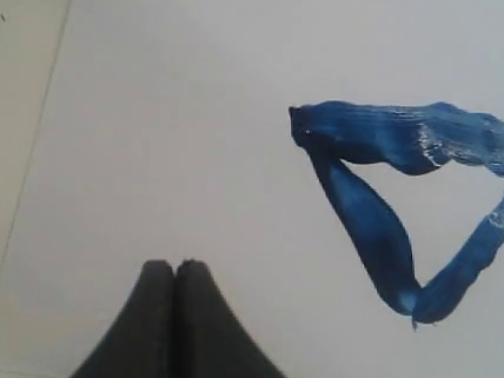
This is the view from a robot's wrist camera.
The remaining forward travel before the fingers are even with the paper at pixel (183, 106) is 0.117 m.
